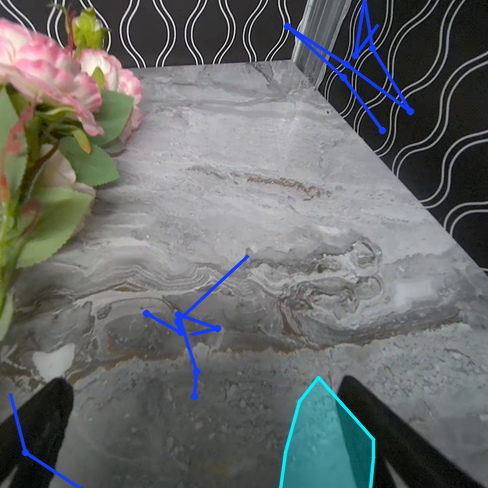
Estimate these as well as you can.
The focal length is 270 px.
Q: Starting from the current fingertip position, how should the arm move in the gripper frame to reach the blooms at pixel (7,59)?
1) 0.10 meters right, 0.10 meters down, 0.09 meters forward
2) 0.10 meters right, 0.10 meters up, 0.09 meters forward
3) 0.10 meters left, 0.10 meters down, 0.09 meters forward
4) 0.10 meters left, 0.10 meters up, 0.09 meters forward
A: 4
